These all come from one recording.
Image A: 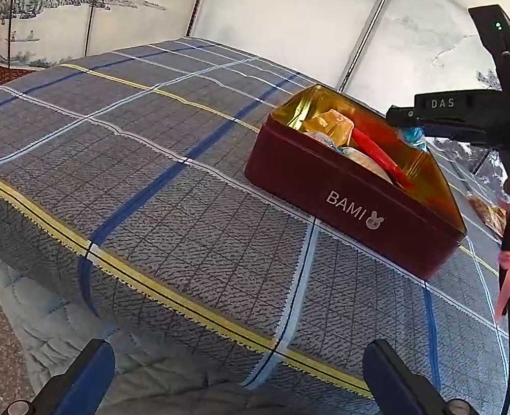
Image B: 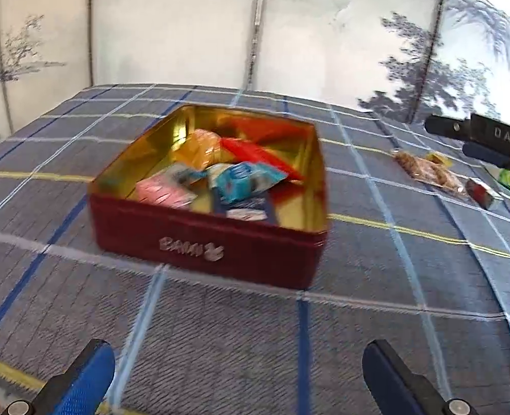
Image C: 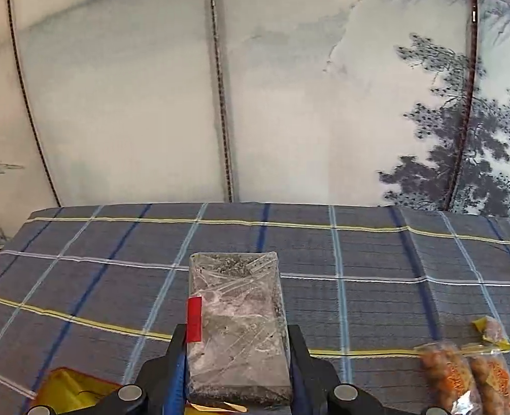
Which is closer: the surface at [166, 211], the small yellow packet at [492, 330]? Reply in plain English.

The small yellow packet at [492, 330] is the nearer one.

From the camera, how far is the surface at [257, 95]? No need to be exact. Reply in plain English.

Roughly 58 cm from the viewpoint.

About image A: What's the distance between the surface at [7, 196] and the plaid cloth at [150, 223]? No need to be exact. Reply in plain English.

Looks like 9 cm.

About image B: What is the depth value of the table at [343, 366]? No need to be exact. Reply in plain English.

Around 17 cm.

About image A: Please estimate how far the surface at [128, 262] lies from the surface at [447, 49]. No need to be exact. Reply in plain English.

Around 95 cm, point to point.

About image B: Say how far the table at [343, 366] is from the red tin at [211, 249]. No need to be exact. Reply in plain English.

Estimated: 12 cm.

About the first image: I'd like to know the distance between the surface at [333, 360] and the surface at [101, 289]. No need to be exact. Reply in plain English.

Close to 12 cm.

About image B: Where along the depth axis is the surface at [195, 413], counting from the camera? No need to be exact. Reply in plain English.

The surface at [195, 413] sits about 14 cm away.

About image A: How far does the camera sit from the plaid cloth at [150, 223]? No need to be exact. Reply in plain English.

Around 17 cm.

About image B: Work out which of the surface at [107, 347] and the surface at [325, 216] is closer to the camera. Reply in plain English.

The surface at [107, 347], I think.

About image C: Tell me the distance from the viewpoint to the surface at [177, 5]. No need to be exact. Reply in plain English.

That's 49 cm.

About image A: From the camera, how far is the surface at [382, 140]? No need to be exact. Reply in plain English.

Looks like 41 cm.

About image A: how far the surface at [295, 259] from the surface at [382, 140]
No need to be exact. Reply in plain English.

About 30 cm, straight-line.

